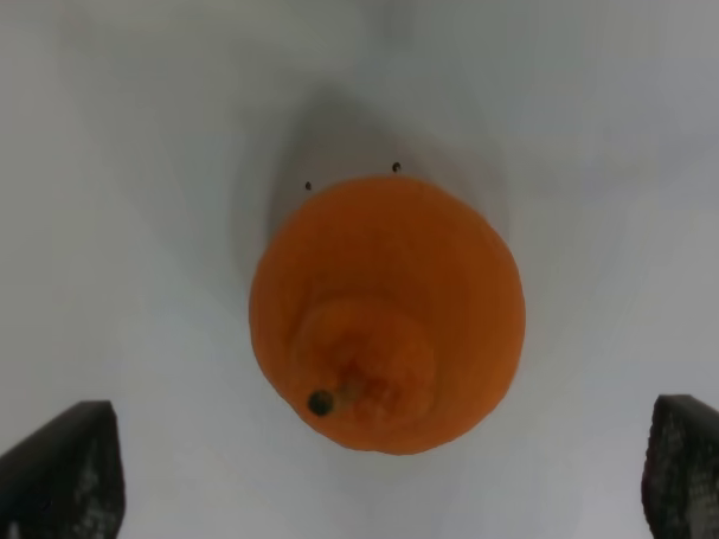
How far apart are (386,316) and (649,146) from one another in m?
0.123

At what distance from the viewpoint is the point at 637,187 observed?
247 mm

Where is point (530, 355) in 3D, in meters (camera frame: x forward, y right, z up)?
(0.259, 0.061, -0.031)

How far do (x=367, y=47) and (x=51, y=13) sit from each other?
0.333 feet

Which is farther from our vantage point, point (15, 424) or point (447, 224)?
point (15, 424)

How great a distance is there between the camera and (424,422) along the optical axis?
184 mm

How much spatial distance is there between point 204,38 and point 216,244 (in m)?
0.068

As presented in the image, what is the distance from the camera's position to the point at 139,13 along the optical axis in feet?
0.764

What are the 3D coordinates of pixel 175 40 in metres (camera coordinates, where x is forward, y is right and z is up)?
(0.235, -0.059, 0.074)

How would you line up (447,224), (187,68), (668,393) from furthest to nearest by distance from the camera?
(668,393) → (187,68) → (447,224)

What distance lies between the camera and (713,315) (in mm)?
257

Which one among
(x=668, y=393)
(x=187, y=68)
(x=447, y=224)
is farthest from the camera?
(x=668, y=393)

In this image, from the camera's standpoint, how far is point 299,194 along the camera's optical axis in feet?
0.806

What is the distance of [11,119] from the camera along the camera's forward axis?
0.239 m

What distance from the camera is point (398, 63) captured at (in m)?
0.237

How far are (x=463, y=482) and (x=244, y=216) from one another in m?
0.127

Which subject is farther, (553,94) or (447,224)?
(553,94)

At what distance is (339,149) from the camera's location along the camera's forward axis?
24.3 cm

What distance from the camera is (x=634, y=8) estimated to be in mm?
235

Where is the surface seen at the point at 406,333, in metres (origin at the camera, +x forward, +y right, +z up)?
(0.180, 0.012, -0.016)

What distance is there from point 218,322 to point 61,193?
0.223 feet

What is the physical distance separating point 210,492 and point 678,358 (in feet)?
0.578

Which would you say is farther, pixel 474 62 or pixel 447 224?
pixel 474 62
